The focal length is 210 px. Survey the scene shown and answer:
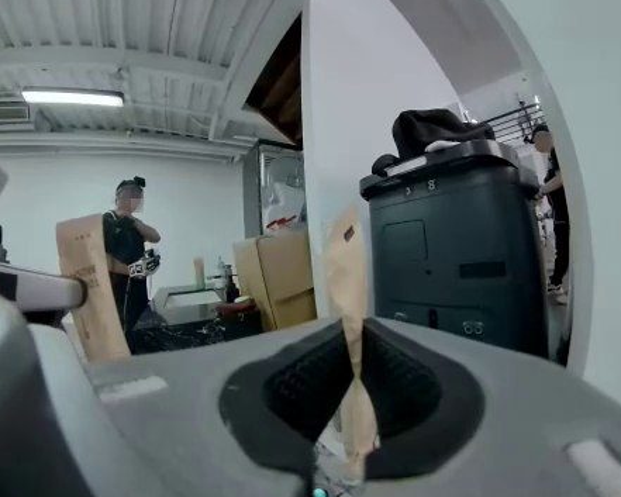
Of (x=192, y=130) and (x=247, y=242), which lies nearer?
(x=247, y=242)

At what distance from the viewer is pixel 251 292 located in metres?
1.06

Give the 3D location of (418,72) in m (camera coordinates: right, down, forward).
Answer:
(1.090, -1.856, 1.583)

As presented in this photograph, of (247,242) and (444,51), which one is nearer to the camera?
(247,242)

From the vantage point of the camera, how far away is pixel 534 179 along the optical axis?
1.241ft

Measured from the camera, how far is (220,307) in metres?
0.97

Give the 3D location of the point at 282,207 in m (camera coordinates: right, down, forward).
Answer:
(-0.242, -0.338, 1.784)

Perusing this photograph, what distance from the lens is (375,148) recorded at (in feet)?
3.54

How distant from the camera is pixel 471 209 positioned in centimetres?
44.3

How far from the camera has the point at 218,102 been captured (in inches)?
80.02

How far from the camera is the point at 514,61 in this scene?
2.34 m

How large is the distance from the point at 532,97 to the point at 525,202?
20.049ft

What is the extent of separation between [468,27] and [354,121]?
4889mm

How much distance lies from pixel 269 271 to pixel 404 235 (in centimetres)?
54.4

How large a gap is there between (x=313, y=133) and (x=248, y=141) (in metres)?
2.53

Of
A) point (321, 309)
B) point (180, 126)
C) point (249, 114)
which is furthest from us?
point (180, 126)

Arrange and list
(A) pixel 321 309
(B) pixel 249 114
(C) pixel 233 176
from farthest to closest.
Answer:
(C) pixel 233 176, (B) pixel 249 114, (A) pixel 321 309

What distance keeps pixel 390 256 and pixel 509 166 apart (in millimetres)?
453

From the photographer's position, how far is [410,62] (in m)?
1.50

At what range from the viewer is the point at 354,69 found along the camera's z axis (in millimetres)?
1028

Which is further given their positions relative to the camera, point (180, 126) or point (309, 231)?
point (180, 126)

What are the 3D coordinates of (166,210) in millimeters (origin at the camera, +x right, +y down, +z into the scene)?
(-2156, -489, 2963)

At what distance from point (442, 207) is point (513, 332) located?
1.277ft
